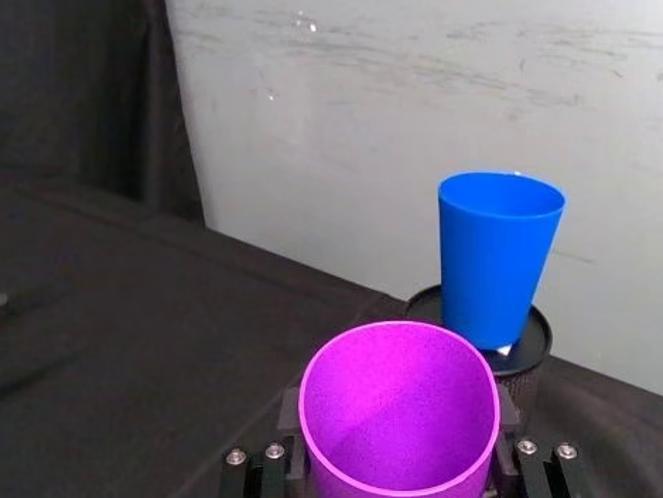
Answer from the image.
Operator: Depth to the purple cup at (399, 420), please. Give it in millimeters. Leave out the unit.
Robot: 172
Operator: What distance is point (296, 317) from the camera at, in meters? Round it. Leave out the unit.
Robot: 0.49
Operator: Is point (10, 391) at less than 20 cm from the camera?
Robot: no
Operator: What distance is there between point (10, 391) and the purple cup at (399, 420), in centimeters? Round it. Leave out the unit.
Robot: 35
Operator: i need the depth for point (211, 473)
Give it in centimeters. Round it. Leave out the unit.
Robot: 34
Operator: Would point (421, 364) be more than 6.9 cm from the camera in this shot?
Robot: yes
